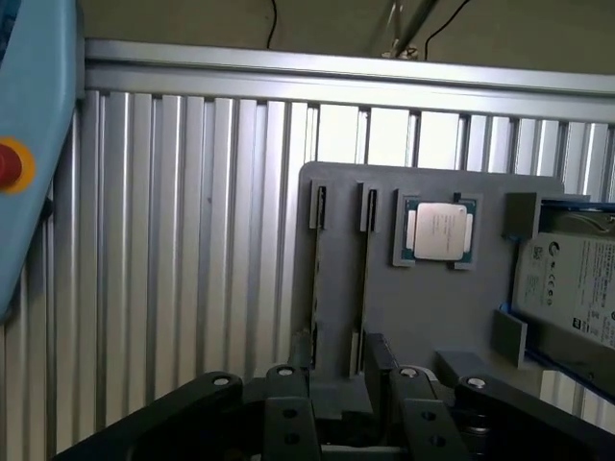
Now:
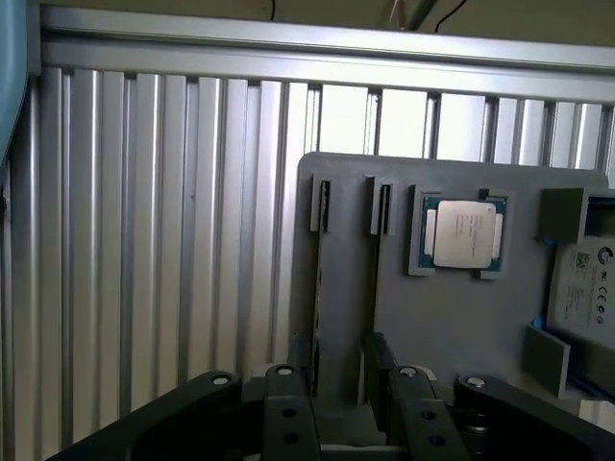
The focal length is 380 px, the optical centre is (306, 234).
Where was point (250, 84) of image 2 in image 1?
[258, 104]
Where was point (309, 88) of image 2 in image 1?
[309, 107]
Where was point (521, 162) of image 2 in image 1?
[490, 169]
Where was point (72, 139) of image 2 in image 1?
[107, 151]
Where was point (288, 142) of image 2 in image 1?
[291, 153]
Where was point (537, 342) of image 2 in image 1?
[503, 323]
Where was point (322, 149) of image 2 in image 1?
[320, 159]
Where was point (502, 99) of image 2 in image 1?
[473, 116]
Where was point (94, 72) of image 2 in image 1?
[126, 94]
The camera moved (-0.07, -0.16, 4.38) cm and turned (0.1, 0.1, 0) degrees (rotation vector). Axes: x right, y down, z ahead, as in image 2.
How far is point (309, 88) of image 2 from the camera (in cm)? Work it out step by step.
In image 1: (309, 107)
Lens distortion: small
Without the rotation = (309, 107) rotated by (-0.1, -0.1, 0) degrees = (308, 108)
Disparity in y = 108 - 88 = 20 px
Pixels from centre = 108 - 234 = -126 px
Depth = (focal length × move down - pixels from centre × move ahead) / disparity = (380 × (-0.16) - (-126) × 4.38) / 20 = (-60.8 - (-551.88)) / 20 = 491.08 / 20 = 24.6 cm
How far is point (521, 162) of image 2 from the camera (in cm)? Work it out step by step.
In image 1: (490, 169)
Lens distortion: small
Without the rotation = (490, 169) rotated by (-0.1, -0.1, 0) degrees = (489, 170)
Disparity in x = 489 - 521 = -32 px
Pixels from centre = 489 - 306 = 183 px
Depth = (focal length × move right - pixels from centre × move ahead) / disparity = (380 × (-0.07) - 183 × 4.38) / (-32) = (-26.6 - 801.54) / (-32) = -828.14 / (-32) = 25.9 cm
